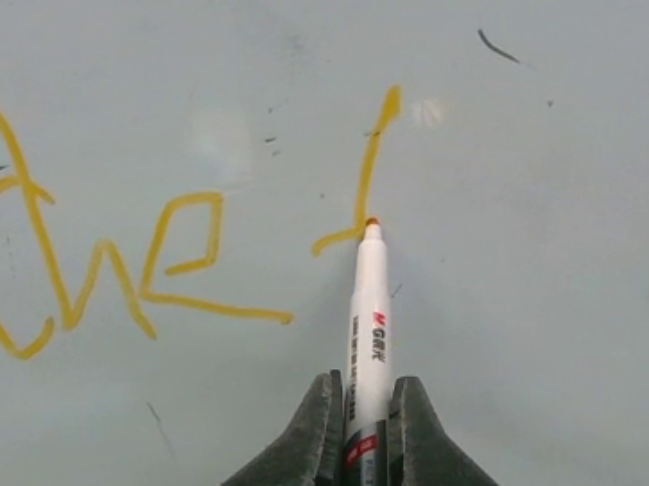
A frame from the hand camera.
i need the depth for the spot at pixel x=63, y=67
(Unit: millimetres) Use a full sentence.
The distance from the camera to the spot at pixel x=63, y=67 is 180 mm.
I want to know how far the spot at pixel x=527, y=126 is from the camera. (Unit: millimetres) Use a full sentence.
The depth of the spot at pixel x=527, y=126 is 180 mm.
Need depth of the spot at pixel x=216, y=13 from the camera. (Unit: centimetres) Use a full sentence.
From the viewpoint of this photo, the spot at pixel x=216, y=13 is 17 cm away.
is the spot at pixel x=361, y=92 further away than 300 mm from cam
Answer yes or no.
No
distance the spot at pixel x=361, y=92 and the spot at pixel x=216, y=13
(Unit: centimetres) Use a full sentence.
Going straight from the spot at pixel x=361, y=92 to the spot at pixel x=216, y=13 covers 4 cm.
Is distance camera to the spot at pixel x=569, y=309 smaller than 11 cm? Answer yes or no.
No
